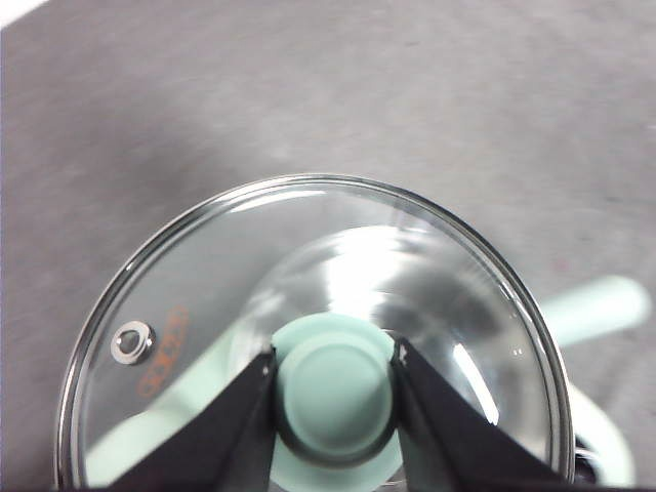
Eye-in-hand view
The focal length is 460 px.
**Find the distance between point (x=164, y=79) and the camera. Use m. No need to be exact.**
around 0.44 m

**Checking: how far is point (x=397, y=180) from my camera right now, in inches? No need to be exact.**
around 17 in

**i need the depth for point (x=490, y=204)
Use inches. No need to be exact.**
around 17 in

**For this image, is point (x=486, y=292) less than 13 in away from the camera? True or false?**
true

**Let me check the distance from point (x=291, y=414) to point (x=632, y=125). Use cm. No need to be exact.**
around 50 cm

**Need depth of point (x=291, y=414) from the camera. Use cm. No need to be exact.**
around 10 cm

